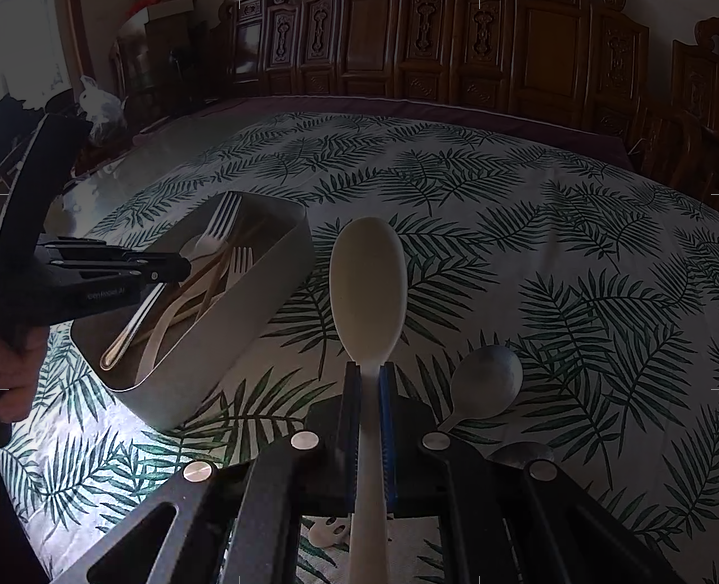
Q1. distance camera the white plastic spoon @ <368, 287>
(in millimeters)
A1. 135

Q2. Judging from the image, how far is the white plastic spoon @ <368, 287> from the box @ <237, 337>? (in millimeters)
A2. 132

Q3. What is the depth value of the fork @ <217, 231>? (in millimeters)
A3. 295

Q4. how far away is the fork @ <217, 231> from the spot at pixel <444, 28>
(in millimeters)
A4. 1160

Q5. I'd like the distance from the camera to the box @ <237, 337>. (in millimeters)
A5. 228

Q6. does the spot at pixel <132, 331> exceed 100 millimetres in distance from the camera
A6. yes

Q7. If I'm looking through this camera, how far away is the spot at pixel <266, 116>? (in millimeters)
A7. 700

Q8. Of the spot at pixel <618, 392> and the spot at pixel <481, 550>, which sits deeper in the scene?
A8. spot at pixel <618, 392>

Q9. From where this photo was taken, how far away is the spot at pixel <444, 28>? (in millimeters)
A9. 924

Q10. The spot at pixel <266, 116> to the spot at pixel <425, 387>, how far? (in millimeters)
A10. 724

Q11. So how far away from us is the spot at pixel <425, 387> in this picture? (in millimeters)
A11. 207

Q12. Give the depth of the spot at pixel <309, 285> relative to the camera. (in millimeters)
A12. 282

